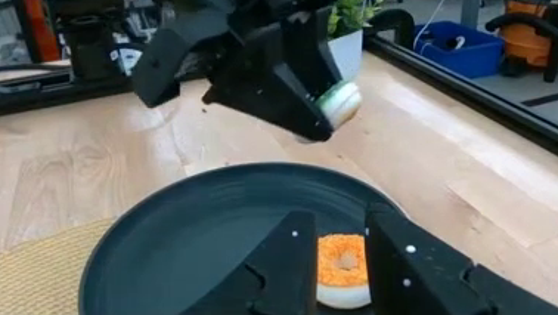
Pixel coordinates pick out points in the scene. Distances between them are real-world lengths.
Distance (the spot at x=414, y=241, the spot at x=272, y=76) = 20.7 cm
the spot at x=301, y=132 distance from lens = 29.5 cm
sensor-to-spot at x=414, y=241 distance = 8.3 cm
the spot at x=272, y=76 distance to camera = 27.9 cm
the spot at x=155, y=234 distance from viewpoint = 32.7 cm
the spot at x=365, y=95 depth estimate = 53.8 cm
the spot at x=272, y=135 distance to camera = 46.7 cm
